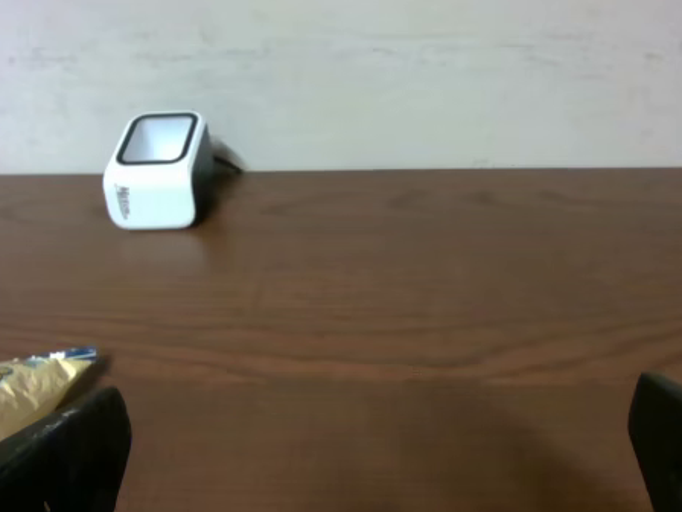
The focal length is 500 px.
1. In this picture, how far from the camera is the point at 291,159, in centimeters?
Looks like 61.0 cm.
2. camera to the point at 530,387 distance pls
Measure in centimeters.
Maybe 30.1 cm.
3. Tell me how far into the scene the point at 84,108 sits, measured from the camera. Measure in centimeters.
Depth: 60.2 cm.
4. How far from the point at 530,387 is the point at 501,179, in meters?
Just about 0.322 m.
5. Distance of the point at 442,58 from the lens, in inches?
About 20.9 in.
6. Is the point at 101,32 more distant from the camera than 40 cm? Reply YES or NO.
YES
